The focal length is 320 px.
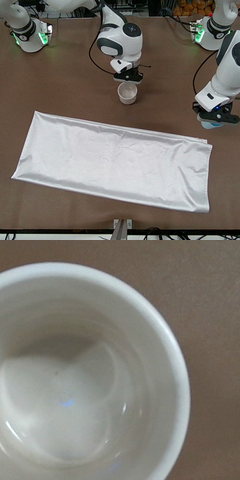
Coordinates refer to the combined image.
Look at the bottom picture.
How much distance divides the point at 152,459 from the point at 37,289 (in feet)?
0.260

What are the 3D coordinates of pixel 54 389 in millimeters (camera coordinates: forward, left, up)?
(172, 36, -16)

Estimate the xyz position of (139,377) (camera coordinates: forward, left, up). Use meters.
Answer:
(0.156, -0.009, -0.009)

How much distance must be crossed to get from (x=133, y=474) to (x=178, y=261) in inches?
5.78

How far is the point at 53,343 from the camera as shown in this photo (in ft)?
0.558

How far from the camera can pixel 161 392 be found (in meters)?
0.132

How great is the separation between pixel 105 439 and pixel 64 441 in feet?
0.072

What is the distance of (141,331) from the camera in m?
0.127

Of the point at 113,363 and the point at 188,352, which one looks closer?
the point at 113,363

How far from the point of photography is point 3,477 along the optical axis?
0.124 meters

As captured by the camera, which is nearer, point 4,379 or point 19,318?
point 19,318

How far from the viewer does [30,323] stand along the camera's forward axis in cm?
14.8

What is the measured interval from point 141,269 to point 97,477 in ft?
0.441

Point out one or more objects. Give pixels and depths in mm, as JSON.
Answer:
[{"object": "mug", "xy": [53, 396], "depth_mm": 172}]

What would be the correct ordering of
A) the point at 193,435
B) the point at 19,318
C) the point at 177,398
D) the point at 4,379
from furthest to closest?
the point at 193,435, the point at 4,379, the point at 19,318, the point at 177,398

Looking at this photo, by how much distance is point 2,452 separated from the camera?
14.5 centimetres

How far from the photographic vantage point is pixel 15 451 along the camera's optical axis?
6.12 inches

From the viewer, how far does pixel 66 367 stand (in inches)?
6.84
